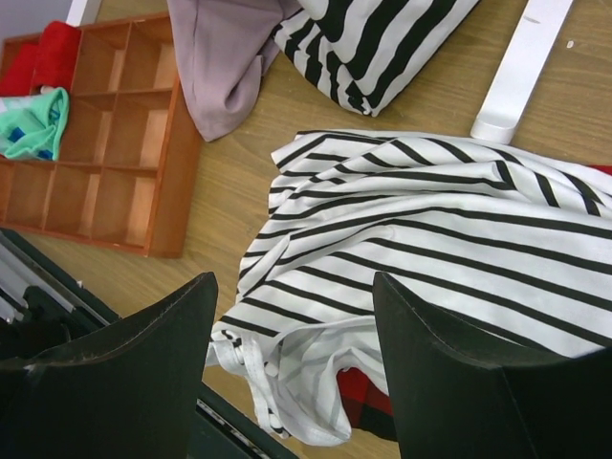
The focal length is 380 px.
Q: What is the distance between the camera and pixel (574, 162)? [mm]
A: 276
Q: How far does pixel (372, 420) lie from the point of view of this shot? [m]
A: 0.288
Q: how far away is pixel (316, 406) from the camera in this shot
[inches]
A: 10.0
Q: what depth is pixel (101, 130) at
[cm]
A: 48.2
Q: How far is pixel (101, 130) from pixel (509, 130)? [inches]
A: 18.4
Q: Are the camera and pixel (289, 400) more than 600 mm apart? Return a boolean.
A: False
